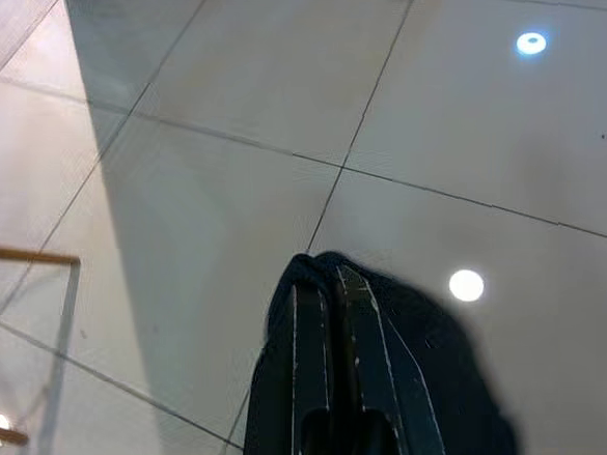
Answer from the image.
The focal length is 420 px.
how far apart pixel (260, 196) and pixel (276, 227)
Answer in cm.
7.7 centimeters.
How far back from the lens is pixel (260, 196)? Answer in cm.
85.2 centimeters.
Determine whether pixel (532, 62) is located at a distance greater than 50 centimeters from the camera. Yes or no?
Yes.
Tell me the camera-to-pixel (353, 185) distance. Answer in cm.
83.4 centimeters.
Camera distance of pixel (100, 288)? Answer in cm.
82.3 centimeters.
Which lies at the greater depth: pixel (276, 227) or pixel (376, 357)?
Pixel (276, 227).
